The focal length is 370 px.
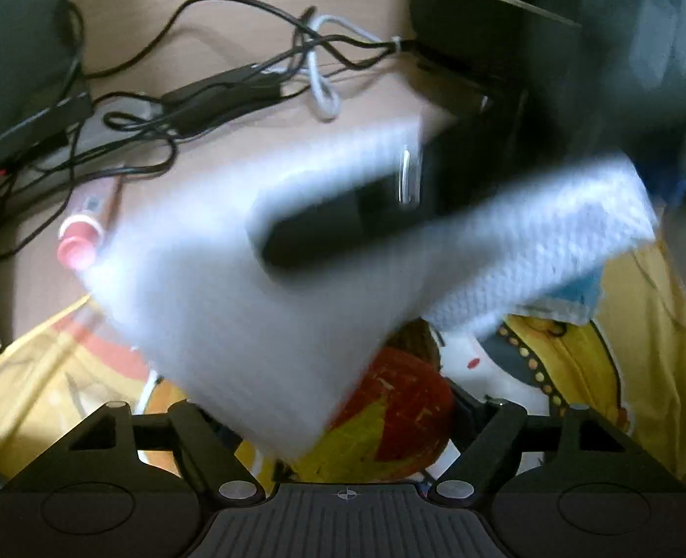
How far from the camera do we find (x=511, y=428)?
0.261ft

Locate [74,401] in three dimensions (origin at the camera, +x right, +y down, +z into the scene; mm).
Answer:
(-147, 65, 155)

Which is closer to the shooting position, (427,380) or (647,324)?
(427,380)

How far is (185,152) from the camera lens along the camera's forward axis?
0.948ft

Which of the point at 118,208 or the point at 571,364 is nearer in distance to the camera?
the point at 571,364

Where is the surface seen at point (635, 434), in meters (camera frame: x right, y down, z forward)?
(0.179, 0.093, 0.158)

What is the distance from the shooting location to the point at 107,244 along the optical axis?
0.728ft

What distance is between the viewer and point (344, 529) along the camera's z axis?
0.162 ft

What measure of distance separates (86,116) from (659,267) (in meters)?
0.455

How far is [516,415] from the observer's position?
0.283ft

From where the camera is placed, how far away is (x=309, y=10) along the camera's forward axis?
0.270 metres

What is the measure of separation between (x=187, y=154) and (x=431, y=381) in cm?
27.5

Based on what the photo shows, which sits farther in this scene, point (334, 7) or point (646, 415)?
point (334, 7)

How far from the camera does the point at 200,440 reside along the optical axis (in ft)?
0.251

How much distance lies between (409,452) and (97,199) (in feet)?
0.833

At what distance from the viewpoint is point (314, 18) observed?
0.269 meters

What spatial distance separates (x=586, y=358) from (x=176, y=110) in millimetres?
367
